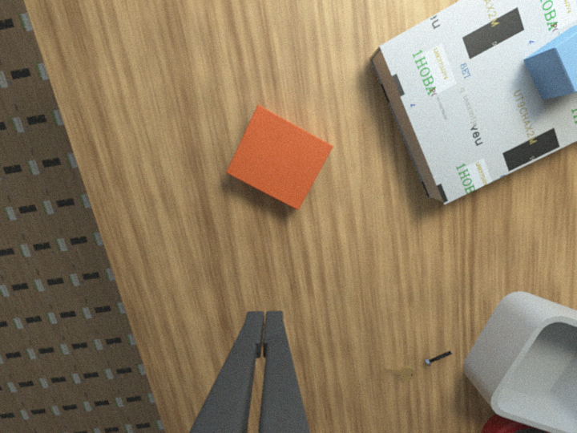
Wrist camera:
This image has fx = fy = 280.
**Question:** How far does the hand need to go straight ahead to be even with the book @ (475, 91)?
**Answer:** about 0.146 m

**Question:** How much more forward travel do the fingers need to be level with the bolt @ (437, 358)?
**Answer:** about 0.167 m

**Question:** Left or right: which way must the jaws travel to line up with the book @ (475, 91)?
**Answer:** right

